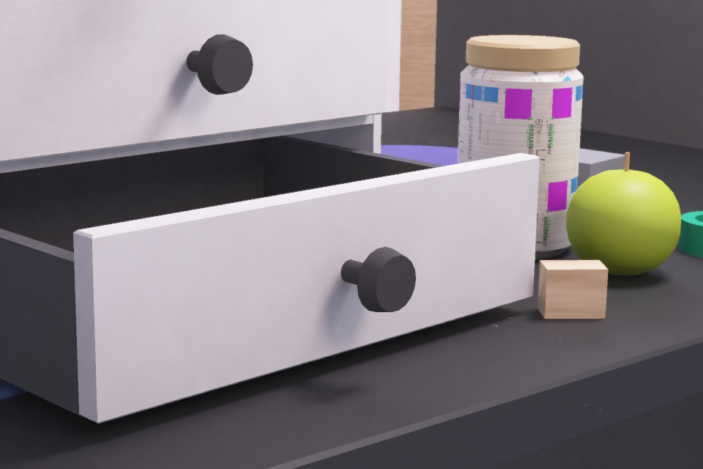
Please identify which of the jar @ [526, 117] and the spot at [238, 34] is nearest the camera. The spot at [238, 34].
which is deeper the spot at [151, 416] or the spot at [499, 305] The spot at [499, 305].
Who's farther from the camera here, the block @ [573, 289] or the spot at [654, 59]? The spot at [654, 59].
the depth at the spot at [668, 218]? About 72.9 centimeters.
